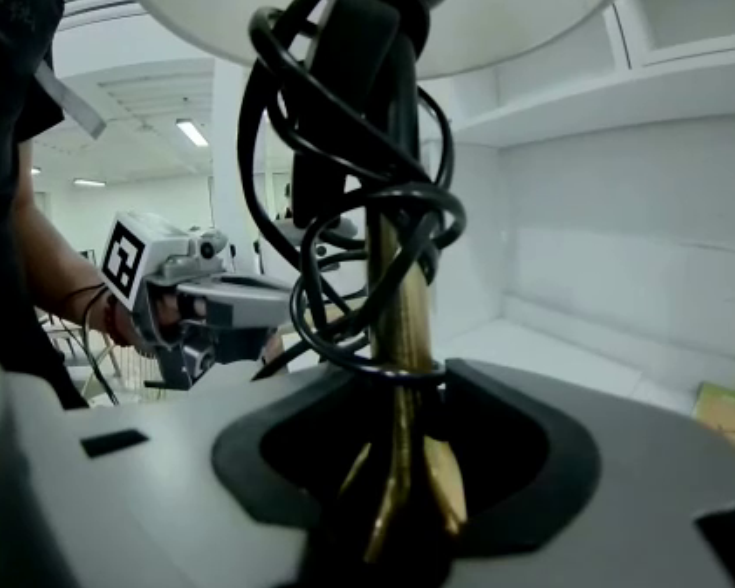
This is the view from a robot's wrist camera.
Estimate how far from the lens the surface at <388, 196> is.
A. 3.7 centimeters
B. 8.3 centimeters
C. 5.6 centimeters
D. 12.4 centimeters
B
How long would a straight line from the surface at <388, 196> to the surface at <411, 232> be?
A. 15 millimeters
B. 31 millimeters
A
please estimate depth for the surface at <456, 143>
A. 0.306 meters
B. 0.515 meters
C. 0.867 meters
B
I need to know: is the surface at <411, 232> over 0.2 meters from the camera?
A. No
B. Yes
A
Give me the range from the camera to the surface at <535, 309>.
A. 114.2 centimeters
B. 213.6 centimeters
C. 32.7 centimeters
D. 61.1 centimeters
D
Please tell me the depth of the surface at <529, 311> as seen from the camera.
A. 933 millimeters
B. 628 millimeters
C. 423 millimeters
B
